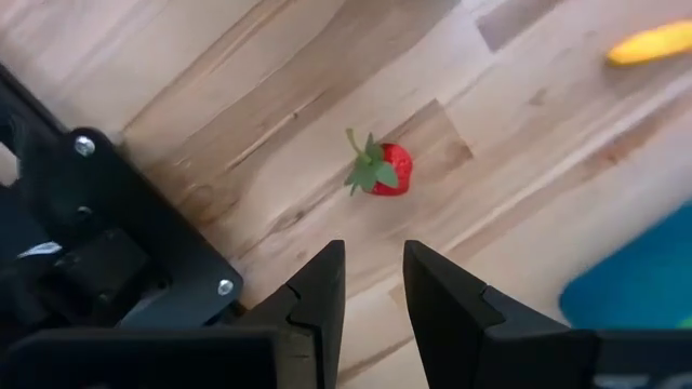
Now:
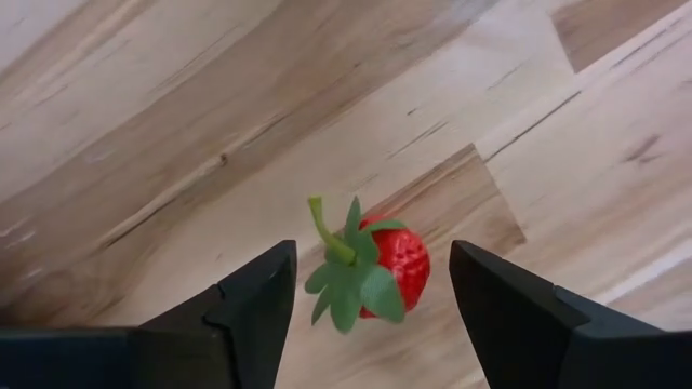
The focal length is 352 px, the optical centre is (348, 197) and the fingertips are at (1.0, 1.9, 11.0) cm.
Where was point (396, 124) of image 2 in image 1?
[390, 91]
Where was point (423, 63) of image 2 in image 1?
[403, 56]
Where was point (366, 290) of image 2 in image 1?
[379, 176]
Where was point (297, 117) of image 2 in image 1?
[334, 90]
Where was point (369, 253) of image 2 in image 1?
[379, 156]
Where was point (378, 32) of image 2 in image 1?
[377, 41]
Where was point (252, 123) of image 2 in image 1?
[309, 95]
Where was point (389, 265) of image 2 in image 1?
[390, 161]
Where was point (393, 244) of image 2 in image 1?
[392, 152]
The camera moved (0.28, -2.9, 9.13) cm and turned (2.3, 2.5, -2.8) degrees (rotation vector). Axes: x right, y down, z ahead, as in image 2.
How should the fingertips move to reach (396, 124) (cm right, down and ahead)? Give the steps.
In image 1: (390, 91)
Lens distortion: small
With the camera's turn undone = (390, 91) rotated by (-2.3, -2.5, 2.8) degrees = (379, 108)
Disparity in x = 379 − 396 = -17 px
Pixels from centre = 379 − 348 = 31 px
Depth = (focal length × move right − pixels from centre × move ahead) / disparity = (352 × 0.28 − 31 × 9.13) / (-17) = (98.56 − 283.03) / (-17) = -184.47 / (-17) = 10.9 cm
Right of the camera = (x − centre x) × depth / focal length = (396 − 348) × 10.9 / 352 = 1.5 cm
Down from the camera = (y − centre y) × depth / focal length = (124 − 197) × 10.9 / 352 = -2.3 cm
Offset = (right, down, depth) − fingertips = (1.5, -2.3, 10.9) − (1.0, 1.9, 11.0) = (0.5, -4.2, -0.1) cm
Between the fingers? no
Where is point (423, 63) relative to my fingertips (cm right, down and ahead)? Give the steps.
In image 1: (403, 56)
Lens distortion: small
With the camera's turn undone = (403, 56) rotated by (-2.3, -2.5, 2.8) degrees = (393, 75)
Disparity in x = 393 − 423 = -30 px
Pixels from centre = 393 − 348 = 45 px
Depth = (focal length × move right − pixels from centre × move ahead) / disparity = (352 × 0.28 − 45 × 9.13) / (-30) = (98.56 − 410.85) / (-30) = -312.29 / (-30) = 10.4 cm
Right of the camera = (x − centre x) × depth / focal length = (423 − 348) × 10.4 / 352 = 2.2 cm
Down from the camera = (y − centre y) × depth / focal length = (63 − 197) × 10.4 / 352 = -4.0 cm
Offset = (right, down, depth) − fingertips = (2.2, -4.0, 10.4) − (1.0, 1.9, 11.0) = (1.2, -5.9, -0.6) cm
Between the fingers? no
